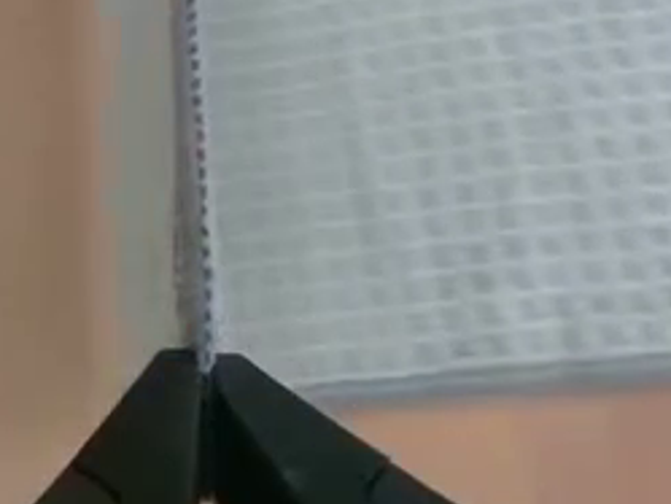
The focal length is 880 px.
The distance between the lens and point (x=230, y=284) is 20.0 cm.
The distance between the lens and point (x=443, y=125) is 20.9 cm.
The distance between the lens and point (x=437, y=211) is 20.4 cm.
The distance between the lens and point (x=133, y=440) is 7.7 cm.
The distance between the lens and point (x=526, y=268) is 20.2 cm.
